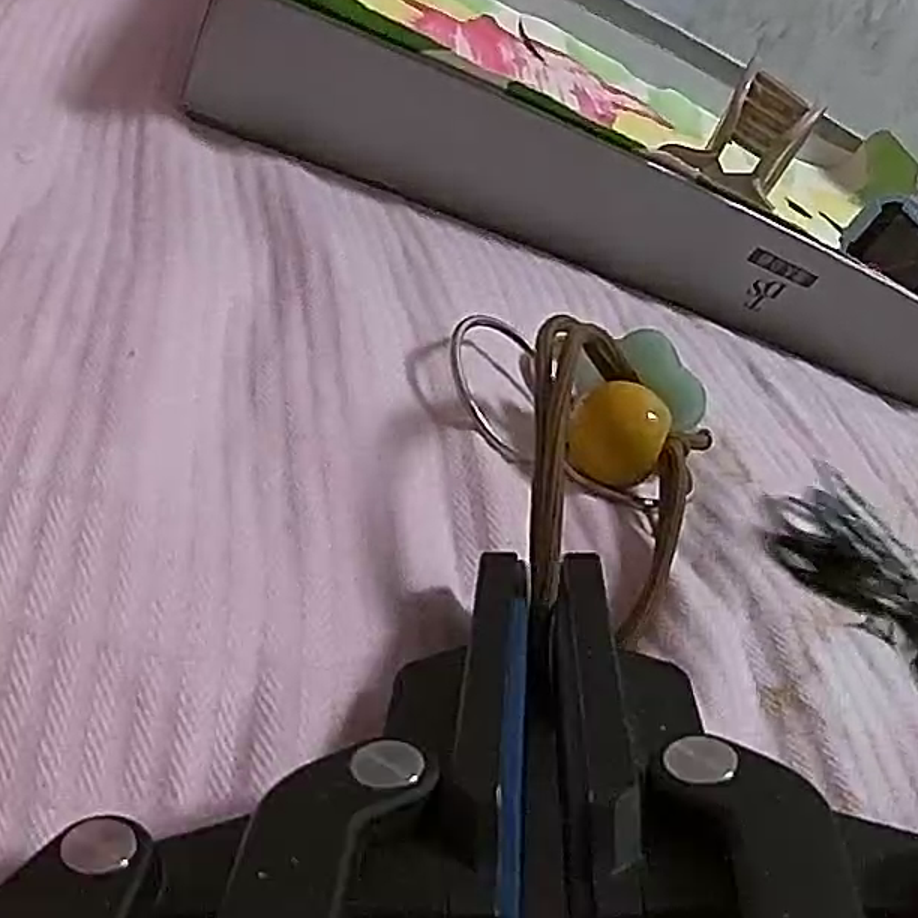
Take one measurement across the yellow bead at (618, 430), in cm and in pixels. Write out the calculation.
Physical size ≈ 1.7 cm
Edge pixels: (598, 481), (637, 385)
Apparent size = √((637 − 598)² + (481 − 385)²) = 104 px
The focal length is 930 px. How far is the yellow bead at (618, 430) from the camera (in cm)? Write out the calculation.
Distance from the camera = focal length × physical size ÷ apparent size = 930 × 1.7 ÷ 104 = 15.2 cm
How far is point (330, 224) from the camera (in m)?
0.19
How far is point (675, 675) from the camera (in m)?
0.10
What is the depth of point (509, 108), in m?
0.21
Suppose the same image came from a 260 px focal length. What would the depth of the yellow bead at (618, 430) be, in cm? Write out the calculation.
Distance from the camera = focal length × physical size ÷ apparent size = 260 × 1.7 ÷ 104 = 4.2 cm
